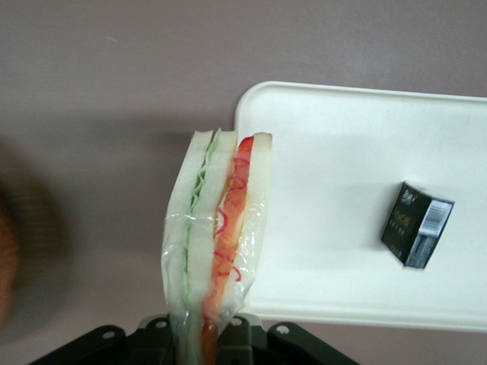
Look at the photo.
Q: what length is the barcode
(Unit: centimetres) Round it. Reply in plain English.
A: The longest visible dimension of the barcode is 3 centimetres.
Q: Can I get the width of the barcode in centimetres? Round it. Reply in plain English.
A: The span of the barcode from edge to edge is 2 centimetres.
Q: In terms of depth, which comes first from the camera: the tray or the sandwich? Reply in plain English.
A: Of the tray and the sandwich, nearest the camera position is the sandwich.
